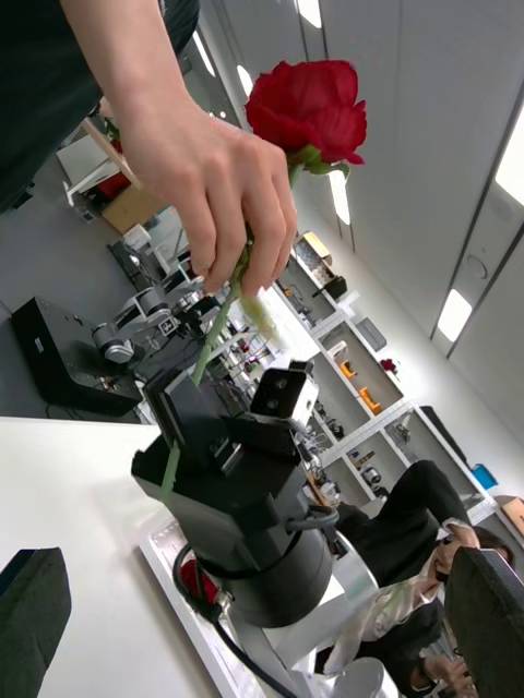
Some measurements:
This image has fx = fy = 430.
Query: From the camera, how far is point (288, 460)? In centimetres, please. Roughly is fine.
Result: approx. 25 centimetres
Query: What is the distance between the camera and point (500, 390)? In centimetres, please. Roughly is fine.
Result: approx. 454 centimetres
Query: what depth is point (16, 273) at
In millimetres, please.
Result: approx. 2675 millimetres
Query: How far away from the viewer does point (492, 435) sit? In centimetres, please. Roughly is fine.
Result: approx. 497 centimetres
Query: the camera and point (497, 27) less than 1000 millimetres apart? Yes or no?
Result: no
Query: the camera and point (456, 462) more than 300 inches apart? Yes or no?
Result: no
